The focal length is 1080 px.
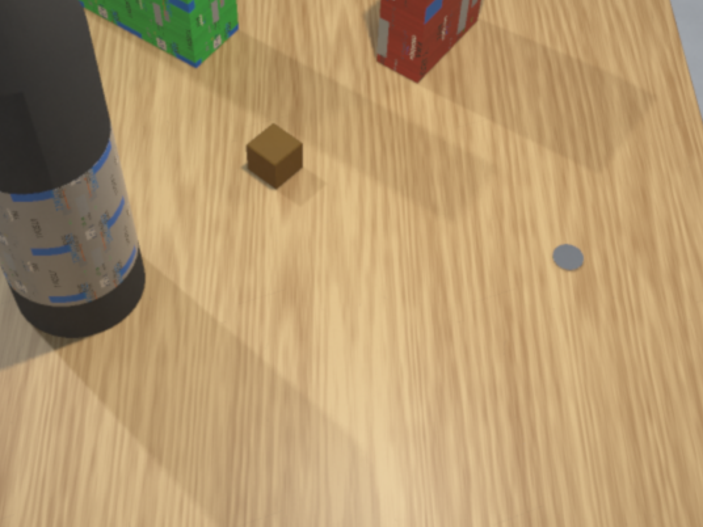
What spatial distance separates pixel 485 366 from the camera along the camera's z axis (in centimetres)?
71.9

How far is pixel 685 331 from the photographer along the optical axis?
2.426 ft

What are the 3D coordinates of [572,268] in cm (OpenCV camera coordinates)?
(15.8, 0.3, 76.4)

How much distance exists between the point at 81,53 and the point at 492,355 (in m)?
0.335

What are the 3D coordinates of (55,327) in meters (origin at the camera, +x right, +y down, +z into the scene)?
(-0.193, 0.042, 0.712)

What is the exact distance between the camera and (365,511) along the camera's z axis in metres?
0.659

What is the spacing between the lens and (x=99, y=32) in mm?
883

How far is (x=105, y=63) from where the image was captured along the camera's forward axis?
0.864 metres

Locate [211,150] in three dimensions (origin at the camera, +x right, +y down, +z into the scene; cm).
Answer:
(-10.5, -8.6, 81.7)

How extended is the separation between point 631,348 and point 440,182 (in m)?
0.188

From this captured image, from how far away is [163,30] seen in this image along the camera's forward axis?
2.796 feet

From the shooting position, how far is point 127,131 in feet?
2.706

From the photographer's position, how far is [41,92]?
539 millimetres

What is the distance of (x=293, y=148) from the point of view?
782 mm
